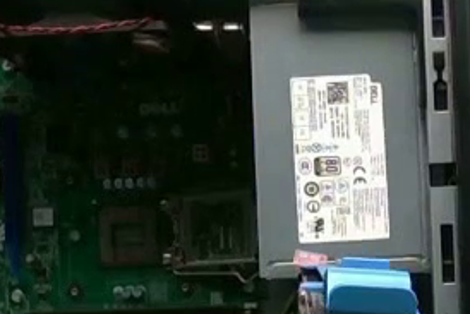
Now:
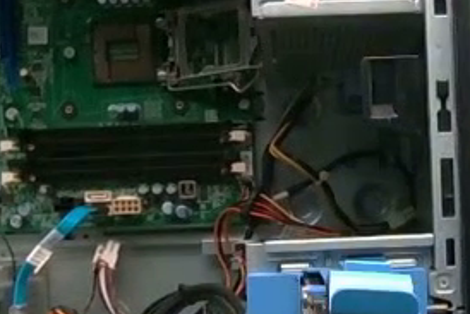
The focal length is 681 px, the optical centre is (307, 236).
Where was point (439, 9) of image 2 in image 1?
[448, 276]
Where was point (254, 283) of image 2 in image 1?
out of view
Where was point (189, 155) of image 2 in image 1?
out of view
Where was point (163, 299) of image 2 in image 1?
out of view
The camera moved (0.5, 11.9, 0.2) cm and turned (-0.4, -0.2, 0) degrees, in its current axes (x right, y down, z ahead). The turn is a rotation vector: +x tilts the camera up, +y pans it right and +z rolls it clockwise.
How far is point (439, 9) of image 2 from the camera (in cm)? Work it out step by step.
In image 1: (448, 276)
Lens distortion: small
Without the rotation = (448, 276) rotated by (0.4, 0.2, 0) degrees = (450, 271)
Shift in y = 271 - 9 = 262 px
Pixels from centre = 271 - 236 = 35 px
Depth = (focal length · move down - pixels from centre · move ahead) / shift = (681 · 11.9 - 35 · 0.2) / 262 = (8103.9 - 7) / 262 = 8096.9 / 262 = 30.9 cm
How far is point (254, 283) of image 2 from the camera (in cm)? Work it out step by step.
In image 1: out of view, so can't triangulate
Depth by eye ≈ 30.4 cm
